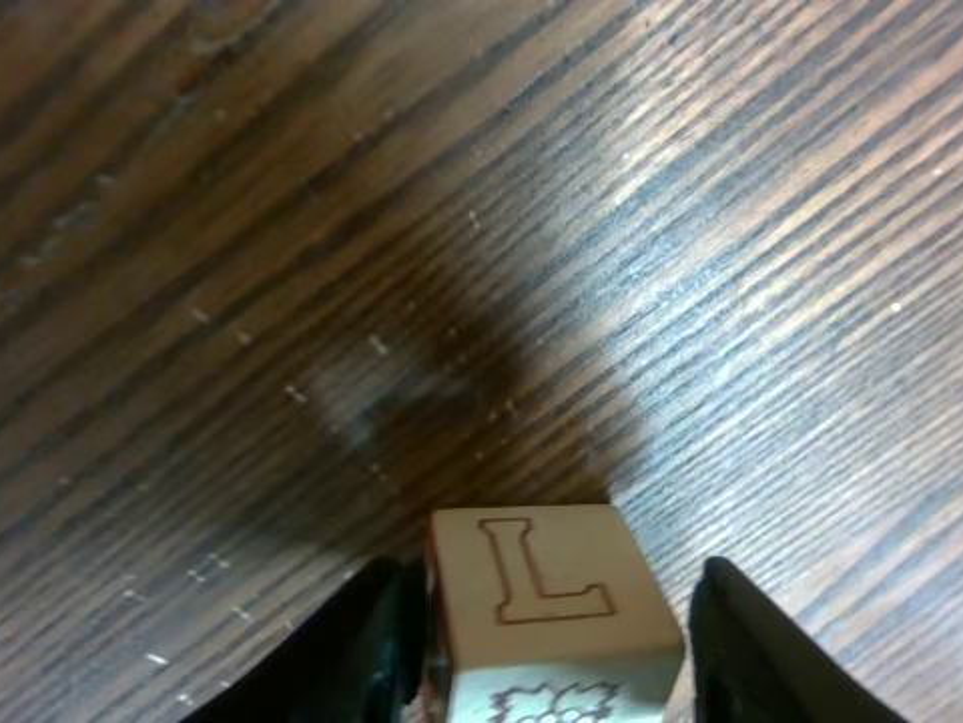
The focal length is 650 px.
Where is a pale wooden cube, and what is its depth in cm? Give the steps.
Position in the image: (558, 635)
Opposite edges: (438, 618), (671, 611)
Apparent span = √((671 - 438)² + (618 - 611)²) = 233 px
True span ≈ 3.1 cm
Depth = focal length · true span / apparent span = 650 · 3.1 / 233 = 8.6 cm
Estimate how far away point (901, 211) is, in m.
0.094
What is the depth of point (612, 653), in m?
0.079
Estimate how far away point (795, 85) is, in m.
0.081
